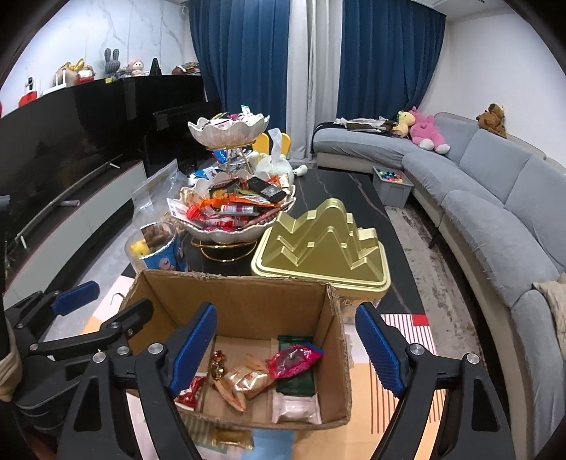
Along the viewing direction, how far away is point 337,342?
Approximately 7.3in.
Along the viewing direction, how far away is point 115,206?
Approximately 43.8in.
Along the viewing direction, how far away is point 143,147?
Approximately 50.4in.
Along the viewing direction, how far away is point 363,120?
Approximately 70.4in.
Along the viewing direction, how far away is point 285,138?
Approximately 43.1in.
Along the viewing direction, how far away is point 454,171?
Approximately 44.5in.
